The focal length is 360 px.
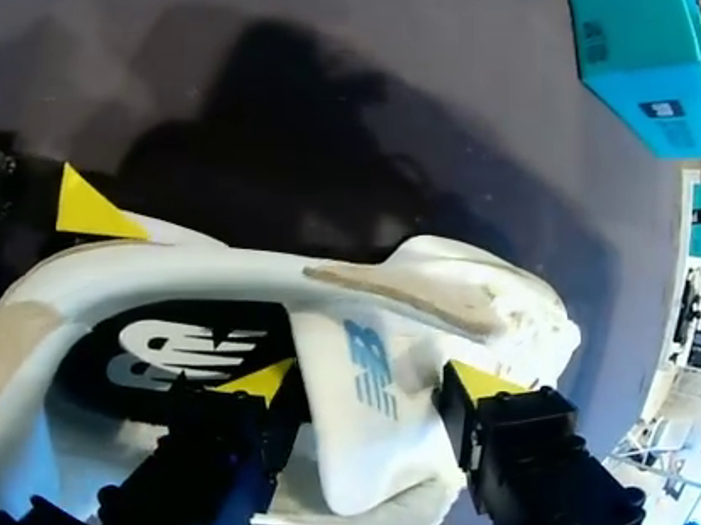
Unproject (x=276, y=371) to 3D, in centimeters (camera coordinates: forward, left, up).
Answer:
(10.4, 2.3, -3.4)

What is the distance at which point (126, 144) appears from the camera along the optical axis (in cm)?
12.6

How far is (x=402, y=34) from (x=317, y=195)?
110 mm

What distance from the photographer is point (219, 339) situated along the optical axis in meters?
0.120

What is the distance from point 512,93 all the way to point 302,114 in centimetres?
16.7

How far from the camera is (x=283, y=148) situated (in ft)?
0.521

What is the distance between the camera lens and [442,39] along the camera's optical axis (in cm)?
18.9

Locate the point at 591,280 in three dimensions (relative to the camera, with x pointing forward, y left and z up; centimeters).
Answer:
(32.5, -26.1, -2.5)

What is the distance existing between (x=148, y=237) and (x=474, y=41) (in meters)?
0.232

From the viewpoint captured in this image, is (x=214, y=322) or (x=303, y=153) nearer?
(x=214, y=322)

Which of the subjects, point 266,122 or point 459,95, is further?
point 459,95

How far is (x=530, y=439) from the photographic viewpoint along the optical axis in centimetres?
7.1

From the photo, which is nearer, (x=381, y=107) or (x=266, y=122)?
(x=266, y=122)

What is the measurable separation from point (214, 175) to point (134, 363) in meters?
0.086

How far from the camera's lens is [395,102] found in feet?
0.595

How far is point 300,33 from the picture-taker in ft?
0.494

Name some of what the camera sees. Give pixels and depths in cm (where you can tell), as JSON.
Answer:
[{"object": "white tongue", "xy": [375, 400]}, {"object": "dark insole", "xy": [175, 351], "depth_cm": 11.2}]

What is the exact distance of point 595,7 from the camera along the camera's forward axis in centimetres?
23.2
